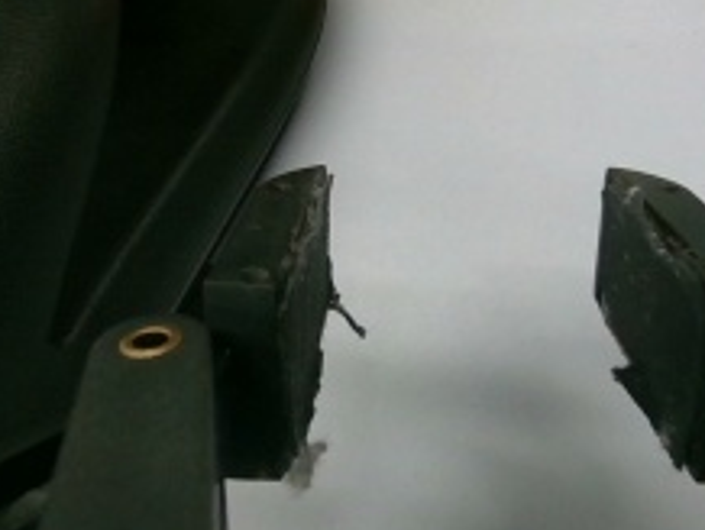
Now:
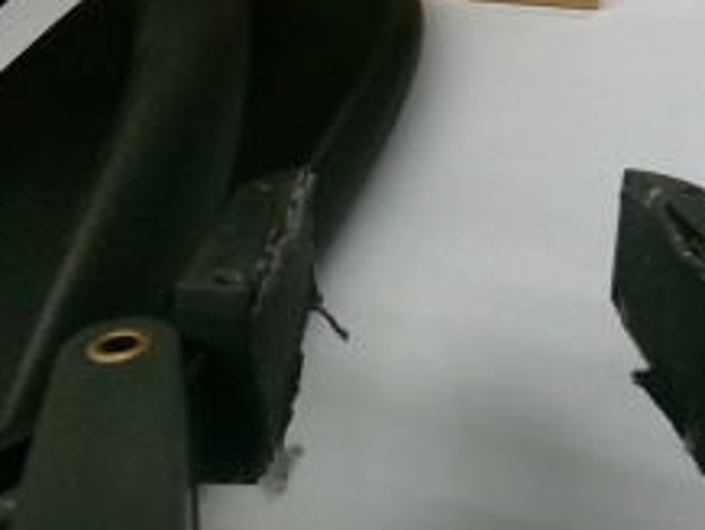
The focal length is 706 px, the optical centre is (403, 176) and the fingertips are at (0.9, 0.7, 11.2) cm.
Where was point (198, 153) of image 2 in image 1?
[54, 145]
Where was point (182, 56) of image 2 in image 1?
[35, 46]
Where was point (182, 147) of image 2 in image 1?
[33, 139]
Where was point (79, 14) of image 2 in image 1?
out of view
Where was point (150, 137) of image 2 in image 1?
out of view
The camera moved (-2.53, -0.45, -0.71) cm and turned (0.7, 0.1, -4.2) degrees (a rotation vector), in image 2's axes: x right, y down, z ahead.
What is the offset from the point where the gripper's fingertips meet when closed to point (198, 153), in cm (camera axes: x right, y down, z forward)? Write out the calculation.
Same point in image 1: (54, 145)
Lens distortion: small
With the camera's turn undone = (54, 145) rotated by (-0.7, -0.1, 4.2) degrees = (56, 128)
Shift in x = 56 - 198 = -142 px
Pixels from centre = 56 - 403 = -347 px
Depth = (focal length · move right - pixels from centre · move ahead) / shift = (706 · (-2.53) - (-347) · (-0.71)) / (-142) = (-1786.18 - 246.37) / (-142) = -2032.55 / (-142) = 14.3 cm
Right of the camera = (x - centre x) · depth / focal length = (198 - 403) · 14.3 / 706 = -4.2 cm
Down from the camera = (y - centre y) · depth / focal length = (153 - 176) · 14.3 / 706 = -0.5 cm
From the fingertips = (right, down, depth) - fingertips = (-4.2, -0.5, 14.3) - (0.9, 0.7, 11.2) = (-5.1, -1.2, 3.1) cm
Between the fingers? no
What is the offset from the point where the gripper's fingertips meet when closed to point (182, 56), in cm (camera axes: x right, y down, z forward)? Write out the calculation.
Same point in image 1: (35, 46)
Lens distortion: small
With the camera's turn undone = (35, 46) rotated by (-0.7, -0.1, 4.2) degrees = (45, 28)
Shift in x = 45 - 182 = -137 px
Pixels from centre = 45 - 403 = -358 px
Depth = (focal length · move right - pixels from centre · move ahead) / shift = (706 · (-2.53) - (-358) · (-0.71)) / (-137) = (-1786.18 - 254.18) / (-137) = -2040.36 / (-137) = 14.9 cm
Right of the camera = (x - centre x) · depth / focal length = (182 - 403) · 14.9 / 706 = -4.7 cm
Down from the camera = (y - centre y) · depth / focal length = (56 - 176) · 14.9 / 706 = -2.5 cm
From the fingertips = (right, down, depth) - fingertips = (-4.7, -2.5, 14.9) - (0.9, 0.7, 11.2) = (-5.6, -3.2, 3.7) cm
Between the fingers? no
